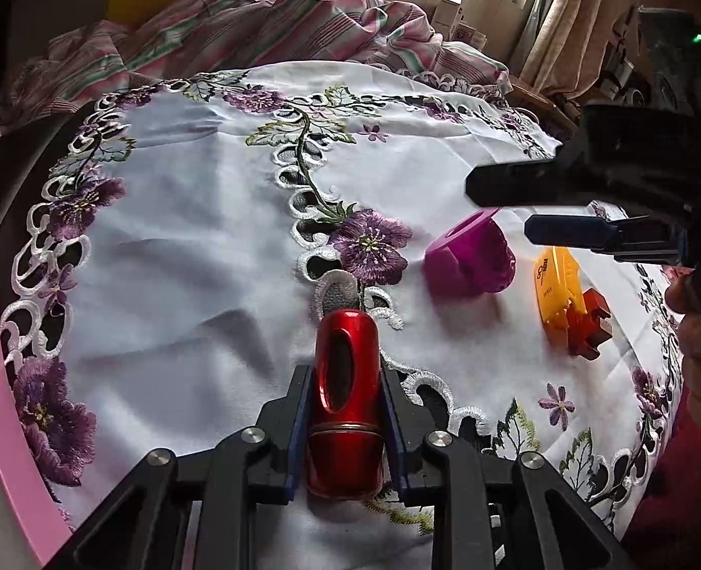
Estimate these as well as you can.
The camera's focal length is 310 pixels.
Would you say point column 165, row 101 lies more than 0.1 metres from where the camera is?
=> Yep
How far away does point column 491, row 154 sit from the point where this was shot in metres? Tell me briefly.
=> 0.313 metres.
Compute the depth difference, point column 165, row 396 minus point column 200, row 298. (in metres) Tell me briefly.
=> Around -0.030 metres, I think.
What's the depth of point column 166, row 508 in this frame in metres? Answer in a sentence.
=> I'd say 0.046 metres.
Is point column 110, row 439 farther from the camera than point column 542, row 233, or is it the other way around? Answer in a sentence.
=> I'd go with point column 542, row 233.
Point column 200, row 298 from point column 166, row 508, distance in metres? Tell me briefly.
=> Best guess: 0.099 metres.
